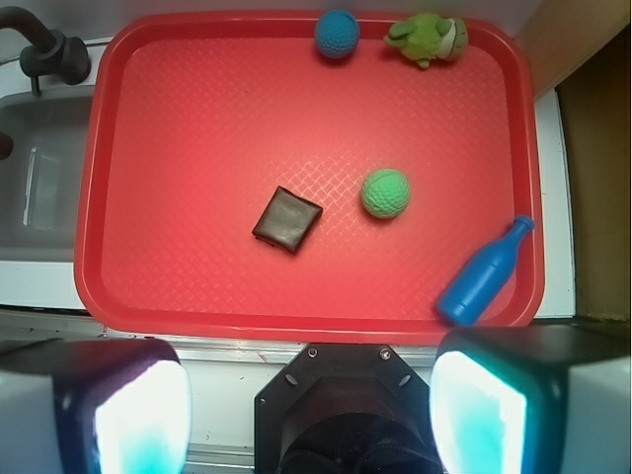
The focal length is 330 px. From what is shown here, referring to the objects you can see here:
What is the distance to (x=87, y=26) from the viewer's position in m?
0.316

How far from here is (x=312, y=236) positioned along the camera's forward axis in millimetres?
296

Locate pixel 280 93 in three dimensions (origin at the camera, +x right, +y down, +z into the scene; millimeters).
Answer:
(-19, -143, 311)

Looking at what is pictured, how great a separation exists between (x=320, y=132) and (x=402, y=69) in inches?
4.05

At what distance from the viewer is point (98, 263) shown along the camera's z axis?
0.978 ft

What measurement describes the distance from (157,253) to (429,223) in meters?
0.251

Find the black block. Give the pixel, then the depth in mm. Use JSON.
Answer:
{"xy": [286, 218], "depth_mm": 283}

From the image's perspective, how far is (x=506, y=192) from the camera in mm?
294

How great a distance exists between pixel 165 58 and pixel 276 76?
0.117 metres

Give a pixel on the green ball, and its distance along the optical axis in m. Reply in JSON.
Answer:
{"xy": [384, 193], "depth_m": 0.264}

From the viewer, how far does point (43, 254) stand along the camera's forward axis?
307 mm

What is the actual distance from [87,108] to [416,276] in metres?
0.365

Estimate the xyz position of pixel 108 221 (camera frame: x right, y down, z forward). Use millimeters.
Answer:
(-184, -19, 305)

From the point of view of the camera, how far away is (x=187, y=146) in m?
0.309

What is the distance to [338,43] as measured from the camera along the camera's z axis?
0.286 m

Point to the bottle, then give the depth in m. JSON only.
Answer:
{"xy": [485, 275], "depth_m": 0.267}

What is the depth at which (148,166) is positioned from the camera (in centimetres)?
30.9
